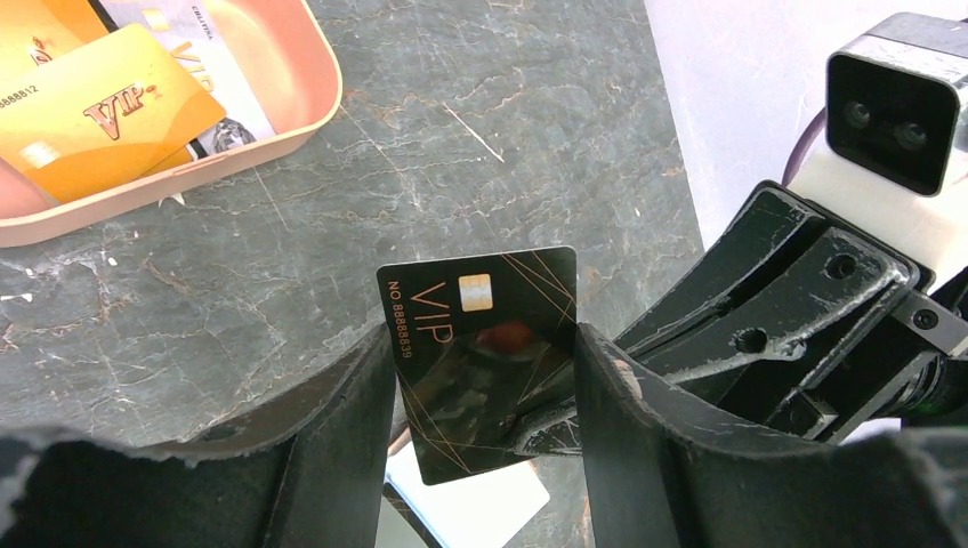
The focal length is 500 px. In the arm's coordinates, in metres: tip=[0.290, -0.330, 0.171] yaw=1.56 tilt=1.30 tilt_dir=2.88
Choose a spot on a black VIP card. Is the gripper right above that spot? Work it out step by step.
Black VIP card: pixel (478, 311)
Where the gripper would land: (485, 337)
Offset right in the picture ≈ -0.012 m
Offset up in the picture ≈ 0.004 m
Picture right, in the arm's axes = (cos(yaw), sin(yaw)) = (cos(1.56), sin(1.56)) = (0.011, 1.000)
Picture up, in the arm's axes = (-sin(yaw), cos(yaw)) = (-1.000, 0.011)
Move = offset right * picture right + offset up * picture up = -0.012 * (0.011, 1.000) + 0.004 * (-1.000, 0.011) = (-0.004, -0.012) m
New position = tip + move = (0.290, -0.330) + (-0.004, -0.012) = (0.286, -0.342) m
Length of the move = sqrt((-0.004)^2 + (-0.012)^2) = 0.013 m
Lined up (within 0.02 m)? 0.013 < 0.02, so yes
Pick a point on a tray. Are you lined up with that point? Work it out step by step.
Tray: pixel (276, 42)
Where the gripper would land: (485, 337)
Offset right in the picture ≈ -0.037 m
Offset up in the picture ≈ 0.188 m
Picture right, in the arm's axes = (cos(yaw), sin(yaw)) = (cos(1.56), sin(1.56)) = (0.011, 1.000)
Picture up, in the arm's axes = (-sin(yaw), cos(yaw)) = (-1.000, 0.011)
Move = offset right * picture right + offset up * picture up = -0.037 * (0.011, 1.000) + 0.188 * (-1.000, 0.011) = (-0.188, -0.035) m
New position = tip + move = (0.290, -0.330) + (-0.188, -0.035) = (0.102, -0.365) m
Length of the move = sqrt((-0.188)^2 + (-0.035)^2) = 0.191 m
Lined up (within 0.02 m)? 0.191 >= 0.02, so no
